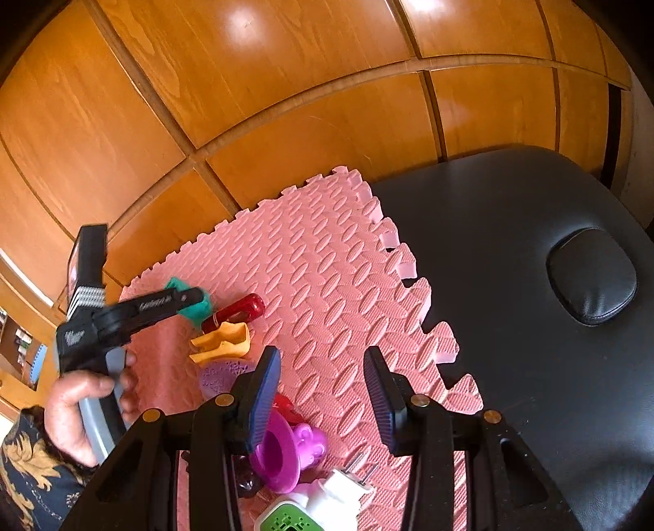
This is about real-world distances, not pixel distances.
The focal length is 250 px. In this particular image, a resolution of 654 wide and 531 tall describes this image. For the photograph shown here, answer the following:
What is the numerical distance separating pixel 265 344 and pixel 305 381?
5.9 centimetres

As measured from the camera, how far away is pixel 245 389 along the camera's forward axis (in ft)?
0.28

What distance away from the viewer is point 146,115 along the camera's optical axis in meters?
0.25

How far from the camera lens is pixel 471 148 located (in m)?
0.36

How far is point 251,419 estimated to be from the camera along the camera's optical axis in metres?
0.07

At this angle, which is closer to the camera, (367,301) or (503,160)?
(367,301)

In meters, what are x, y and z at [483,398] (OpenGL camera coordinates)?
(0.109, -0.076, -0.133)

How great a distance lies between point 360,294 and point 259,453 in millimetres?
153

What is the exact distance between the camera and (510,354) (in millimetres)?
143

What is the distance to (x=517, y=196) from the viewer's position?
24.2 centimetres

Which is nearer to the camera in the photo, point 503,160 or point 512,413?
point 512,413

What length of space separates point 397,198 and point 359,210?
60mm

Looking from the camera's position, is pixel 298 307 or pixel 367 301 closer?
pixel 367 301

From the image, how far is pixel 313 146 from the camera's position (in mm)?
351

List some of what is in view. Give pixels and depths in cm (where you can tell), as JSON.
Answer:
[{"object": "white plug", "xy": [331, 490], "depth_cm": 10.2}, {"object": "green adapter", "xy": [286, 519]}, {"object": "magenta toy", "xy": [282, 454], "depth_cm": 11.6}, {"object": "purple disc", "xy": [221, 374], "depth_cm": 19.1}, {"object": "red cylinder", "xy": [241, 311], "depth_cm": 23.3}]

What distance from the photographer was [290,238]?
1.011ft

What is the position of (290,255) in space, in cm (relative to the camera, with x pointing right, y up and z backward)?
(-3.6, 3.5, -28.9)

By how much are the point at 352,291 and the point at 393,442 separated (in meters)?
0.17
